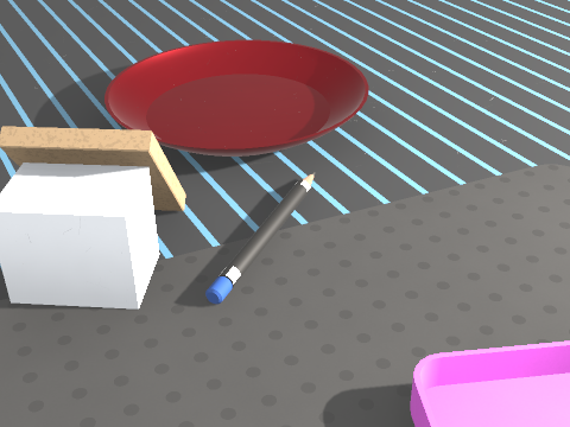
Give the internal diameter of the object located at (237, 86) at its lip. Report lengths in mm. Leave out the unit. 146
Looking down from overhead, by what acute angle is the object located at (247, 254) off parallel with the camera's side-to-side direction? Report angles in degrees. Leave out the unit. 66
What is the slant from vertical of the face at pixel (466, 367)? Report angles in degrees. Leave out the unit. 0
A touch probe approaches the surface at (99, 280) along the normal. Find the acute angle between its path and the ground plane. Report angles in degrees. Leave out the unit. 0
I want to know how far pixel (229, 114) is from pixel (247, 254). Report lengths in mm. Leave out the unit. 143
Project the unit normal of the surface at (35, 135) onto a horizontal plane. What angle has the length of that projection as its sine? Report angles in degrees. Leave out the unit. 38
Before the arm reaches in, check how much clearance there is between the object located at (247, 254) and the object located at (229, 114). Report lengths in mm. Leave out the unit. 17
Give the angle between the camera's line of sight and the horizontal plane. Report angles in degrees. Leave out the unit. 33
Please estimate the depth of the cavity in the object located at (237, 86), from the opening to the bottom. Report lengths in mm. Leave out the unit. 15
